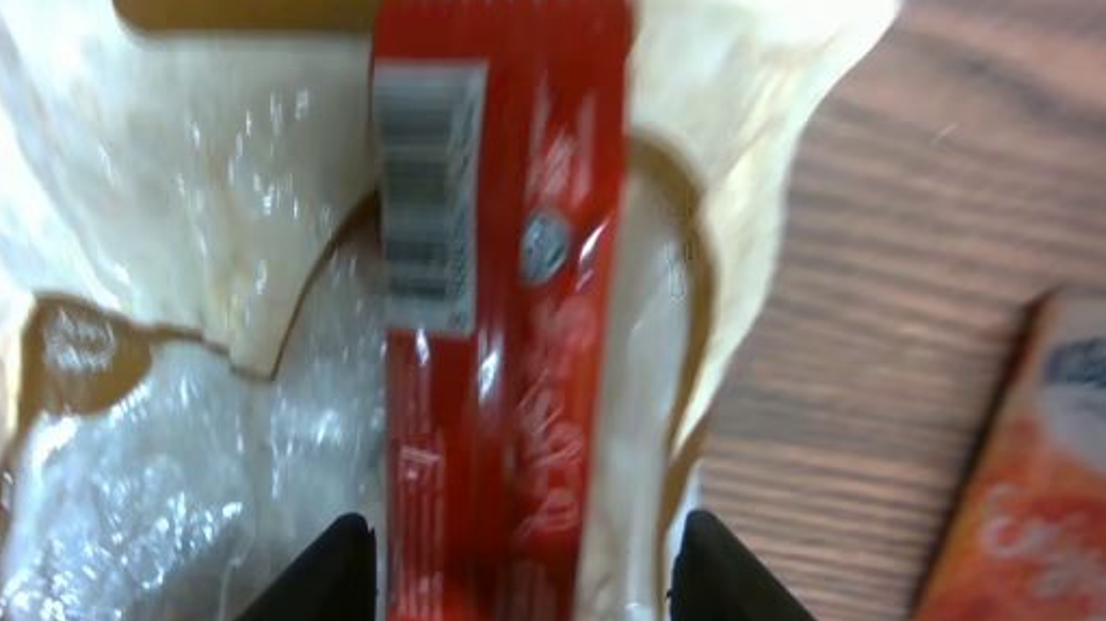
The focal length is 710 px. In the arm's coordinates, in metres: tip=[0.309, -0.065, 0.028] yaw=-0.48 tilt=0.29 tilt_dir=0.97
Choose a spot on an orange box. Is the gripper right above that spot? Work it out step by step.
Orange box: at (1063, 602)
Where the gripper would land: (508, 553)
Offset right in the image: about 0.096 m
Offset up in the image: about -0.019 m
Image right, in the arm's axes = (cos(yaw), sin(yaw)) = (cos(-0.48), sin(-0.48)) = (0.887, -0.462)
Image up, in the arm's axes = (-sin(yaw), cos(yaw)) = (0.462, 0.887)
Move = offset right * image right + offset up * image up = 0.096 * (0.887, -0.462) + (-0.019) * (0.462, 0.887) = (0.076, -0.061) m
Target = tip + move = (0.309, -0.065) + (0.076, -0.061) = (0.385, -0.126) m
Length of the move = sqrt(0.076^2 + (-0.061)^2) = 0.097 m
Lined up (within 0.02 m)? 0.097 >= 0.02, so no
